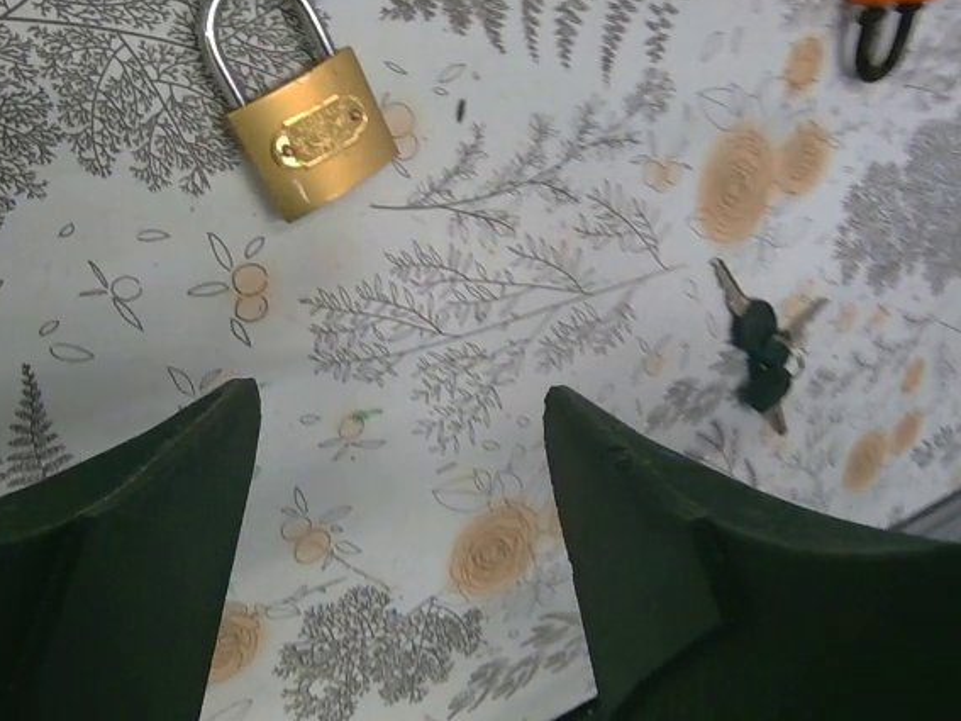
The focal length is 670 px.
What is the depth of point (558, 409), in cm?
13.6
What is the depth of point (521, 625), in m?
0.28
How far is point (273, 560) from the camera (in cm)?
21.0
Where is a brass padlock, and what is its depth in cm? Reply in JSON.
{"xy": [314, 136], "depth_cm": 16.6}
